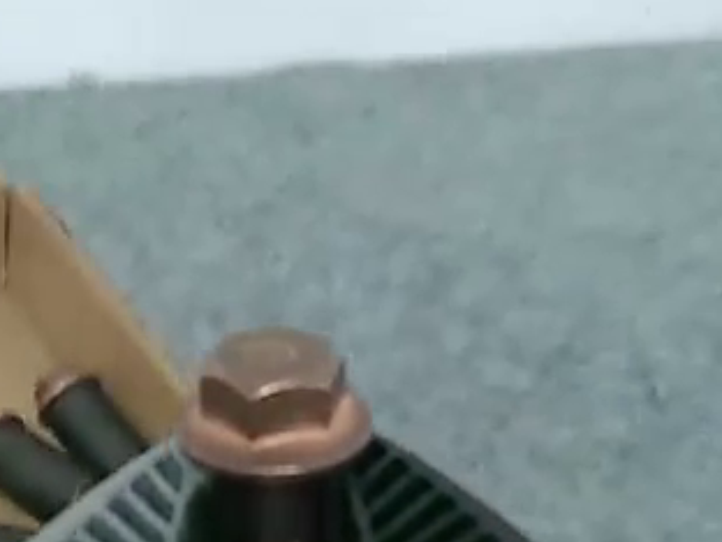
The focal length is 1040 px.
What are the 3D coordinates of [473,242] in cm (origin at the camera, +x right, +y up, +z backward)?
(4.8, 1.2, -44.8)

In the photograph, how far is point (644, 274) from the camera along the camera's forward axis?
449mm

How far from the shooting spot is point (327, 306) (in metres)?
0.408

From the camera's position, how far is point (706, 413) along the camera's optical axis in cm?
39.6

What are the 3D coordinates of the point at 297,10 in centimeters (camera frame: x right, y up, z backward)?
(-3.2, 12.9, -52.0)

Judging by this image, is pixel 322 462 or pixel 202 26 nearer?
pixel 322 462

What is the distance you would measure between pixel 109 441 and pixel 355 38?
0.303 meters

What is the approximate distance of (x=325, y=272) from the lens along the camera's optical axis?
42.2 centimetres

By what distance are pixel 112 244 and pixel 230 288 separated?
5.1 centimetres

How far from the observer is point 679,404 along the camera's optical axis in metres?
0.397

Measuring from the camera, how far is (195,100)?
489mm

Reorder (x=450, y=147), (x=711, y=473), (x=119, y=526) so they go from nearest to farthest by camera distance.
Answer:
(x=119, y=526), (x=711, y=473), (x=450, y=147)

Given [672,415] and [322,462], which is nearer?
[322,462]

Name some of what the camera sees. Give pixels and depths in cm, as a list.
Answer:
- bolt [271, 401]: 11.3 cm

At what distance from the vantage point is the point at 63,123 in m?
0.461

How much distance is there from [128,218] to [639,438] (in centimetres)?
21.8

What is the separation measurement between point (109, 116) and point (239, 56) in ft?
0.274

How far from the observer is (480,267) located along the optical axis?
1.432 feet
